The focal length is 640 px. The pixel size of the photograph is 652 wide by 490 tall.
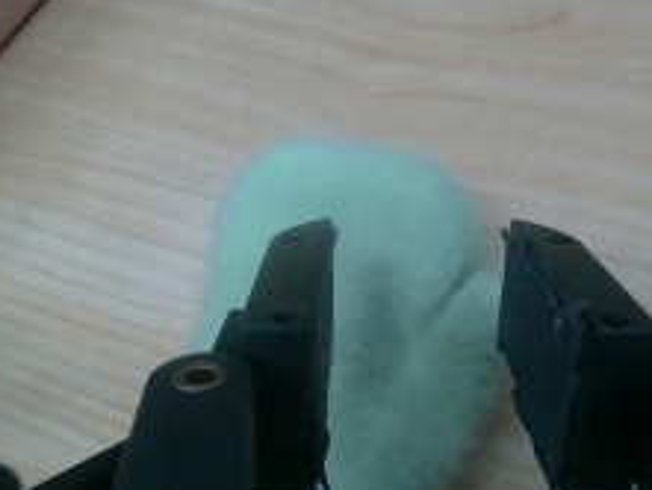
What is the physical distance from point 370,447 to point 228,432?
57 mm

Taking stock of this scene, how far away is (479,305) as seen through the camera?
125 millimetres

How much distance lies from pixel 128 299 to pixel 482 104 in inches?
4.60

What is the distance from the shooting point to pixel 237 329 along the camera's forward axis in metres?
0.07

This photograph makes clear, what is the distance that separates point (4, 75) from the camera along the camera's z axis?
0.24 meters

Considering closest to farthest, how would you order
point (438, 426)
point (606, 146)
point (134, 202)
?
point (438, 426)
point (606, 146)
point (134, 202)

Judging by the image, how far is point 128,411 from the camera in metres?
0.16

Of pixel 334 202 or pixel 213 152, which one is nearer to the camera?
pixel 334 202

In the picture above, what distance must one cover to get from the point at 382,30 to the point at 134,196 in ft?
0.32

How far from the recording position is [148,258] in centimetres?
18.6

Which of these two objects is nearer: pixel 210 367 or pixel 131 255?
pixel 210 367

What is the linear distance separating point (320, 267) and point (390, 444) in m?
0.04

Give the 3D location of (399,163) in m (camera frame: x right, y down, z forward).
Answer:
(0.017, -0.018, 0.144)

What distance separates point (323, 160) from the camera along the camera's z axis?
15.3cm

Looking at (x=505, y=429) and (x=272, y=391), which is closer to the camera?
(x=272, y=391)

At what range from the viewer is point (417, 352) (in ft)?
0.40

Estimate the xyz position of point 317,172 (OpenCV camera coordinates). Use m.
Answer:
(-0.002, -0.017, 0.151)

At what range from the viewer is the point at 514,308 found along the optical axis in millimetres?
94

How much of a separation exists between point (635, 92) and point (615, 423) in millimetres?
139

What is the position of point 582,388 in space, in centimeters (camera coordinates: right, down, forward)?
(2.9, 1.6, 7.0)

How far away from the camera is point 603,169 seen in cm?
17.0

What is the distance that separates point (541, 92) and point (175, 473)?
6.52 inches

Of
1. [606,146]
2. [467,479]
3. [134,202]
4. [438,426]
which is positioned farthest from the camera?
[134,202]
